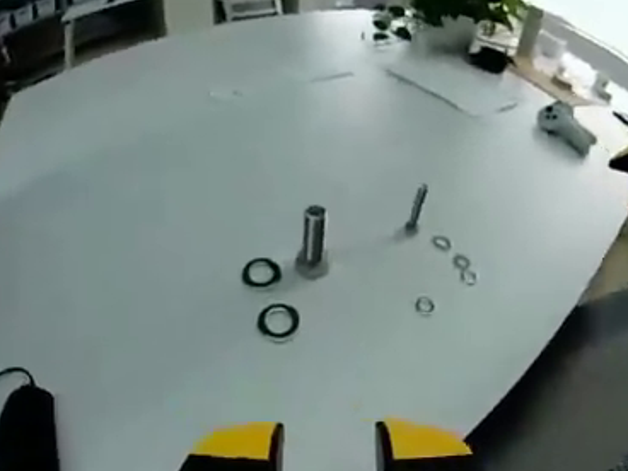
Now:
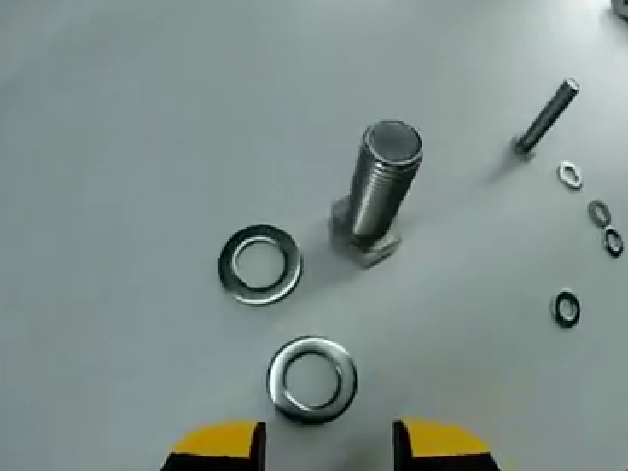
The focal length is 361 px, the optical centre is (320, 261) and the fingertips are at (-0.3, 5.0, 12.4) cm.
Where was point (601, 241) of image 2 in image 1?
[460, 276]
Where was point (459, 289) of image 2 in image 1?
[358, 291]
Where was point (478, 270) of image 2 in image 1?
[370, 283]
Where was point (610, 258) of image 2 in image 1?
[465, 285]
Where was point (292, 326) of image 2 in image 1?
[270, 299]
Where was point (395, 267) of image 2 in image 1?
[325, 279]
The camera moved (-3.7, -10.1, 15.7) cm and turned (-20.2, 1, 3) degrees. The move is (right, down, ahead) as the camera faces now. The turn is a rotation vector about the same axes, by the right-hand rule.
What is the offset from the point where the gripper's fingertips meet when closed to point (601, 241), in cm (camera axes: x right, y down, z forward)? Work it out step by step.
In image 1: (460, 276)
Lens distortion: too large to triangulate
Estimated depth ≈ 16.9 cm
Right of the camera ≈ 17.0 cm
Down from the camera ≈ -1.2 cm
Offset = (right, down, depth) - fingertips = (17.0, -1.2, 16.9) - (-0.3, 5.0, 12.4) = (17.3, -6.2, 4.5) cm
Between the fingers? no
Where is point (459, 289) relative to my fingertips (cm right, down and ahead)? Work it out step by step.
In image 1: (358, 291)
Lens distortion: small
Corrected for the turn = (358, 291) rotated by (20.2, -1, -3) degrees = (351, 159)
Parallax in y = 159 - 289 = -130 px
Pixels from centre = 159 - 261 = -102 px
Depth = (focal length · move down - pixels from centre · move ahead) / parallax = (361 · (-10.1) - (-102) · 15.7) / (-130) = (-3646.1 - (-1601.4)) / (-130) = -2044.7 / (-130) = 15.7 cm
Right of the camera ≈ 6.4 cm
Down from the camera ≈ 1.3 cm
Offset = (right, down, depth) - fingertips = (6.4, 1.3, 15.7) - (-0.3, 5.0, 12.4) = (6.7, -3.7, 3.3) cm
Between the fingers? no
